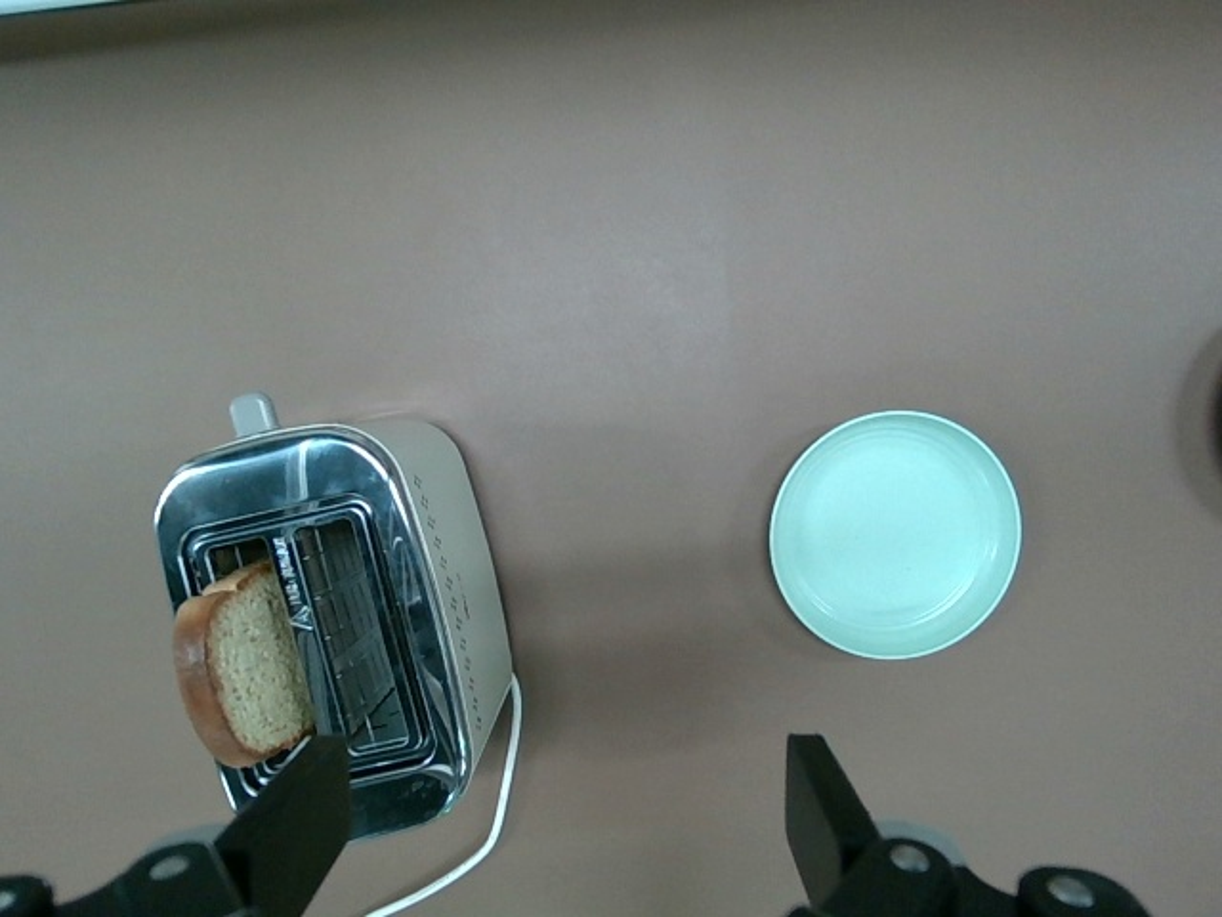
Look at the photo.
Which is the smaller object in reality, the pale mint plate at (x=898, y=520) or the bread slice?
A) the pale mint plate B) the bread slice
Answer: B) the bread slice
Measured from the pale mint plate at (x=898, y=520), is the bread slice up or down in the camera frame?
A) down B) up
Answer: A) down
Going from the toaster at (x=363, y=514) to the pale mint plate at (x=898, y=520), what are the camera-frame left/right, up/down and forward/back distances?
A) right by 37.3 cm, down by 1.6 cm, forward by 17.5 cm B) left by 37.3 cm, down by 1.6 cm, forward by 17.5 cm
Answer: A) right by 37.3 cm, down by 1.6 cm, forward by 17.5 cm
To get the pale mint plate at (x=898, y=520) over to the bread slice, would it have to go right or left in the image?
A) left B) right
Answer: A) left
